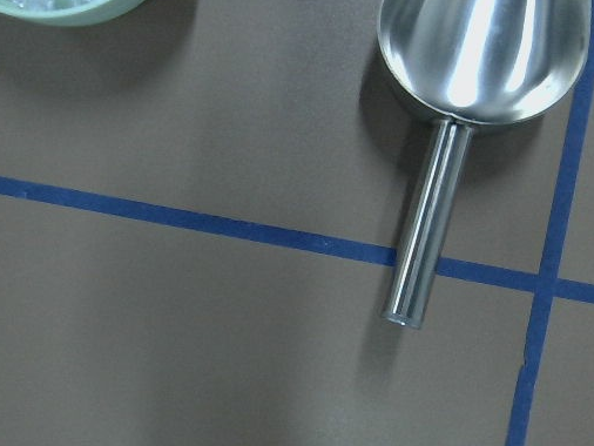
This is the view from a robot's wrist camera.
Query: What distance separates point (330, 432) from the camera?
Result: 29.1 centimetres, roughly.
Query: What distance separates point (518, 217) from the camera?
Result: 29.0 centimetres, roughly.
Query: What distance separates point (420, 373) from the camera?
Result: 29.0 centimetres, roughly.
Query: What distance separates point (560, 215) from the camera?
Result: 28.9 centimetres, roughly.
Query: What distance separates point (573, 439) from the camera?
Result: 28.6 centimetres, roughly.
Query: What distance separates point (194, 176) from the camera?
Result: 29.8 centimetres, roughly.
